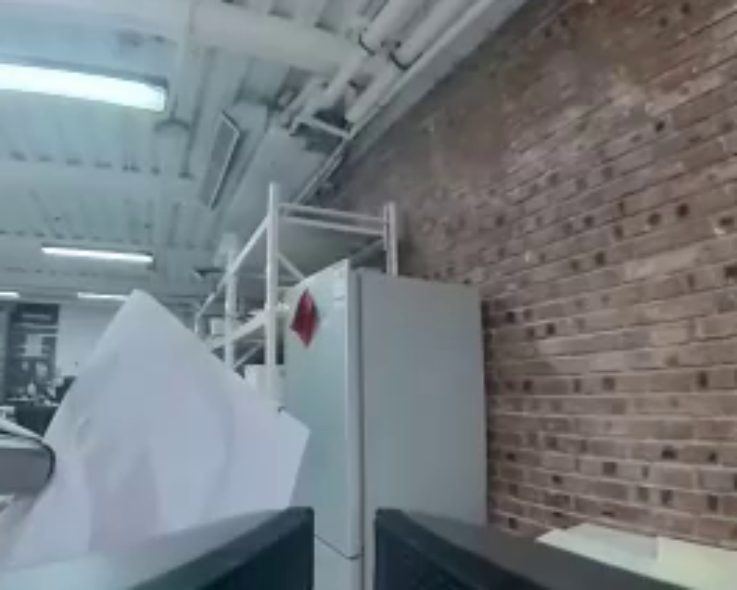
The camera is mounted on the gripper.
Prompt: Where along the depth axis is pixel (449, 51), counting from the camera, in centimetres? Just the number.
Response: 173.3

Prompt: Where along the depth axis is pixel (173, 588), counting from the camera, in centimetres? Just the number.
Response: 6.0

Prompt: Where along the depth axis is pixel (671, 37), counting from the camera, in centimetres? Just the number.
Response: 93.8

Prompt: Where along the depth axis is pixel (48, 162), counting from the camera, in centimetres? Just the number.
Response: 292.0

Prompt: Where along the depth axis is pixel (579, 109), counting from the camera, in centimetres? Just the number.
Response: 122.1

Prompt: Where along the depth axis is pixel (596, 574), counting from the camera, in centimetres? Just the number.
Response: 6.9

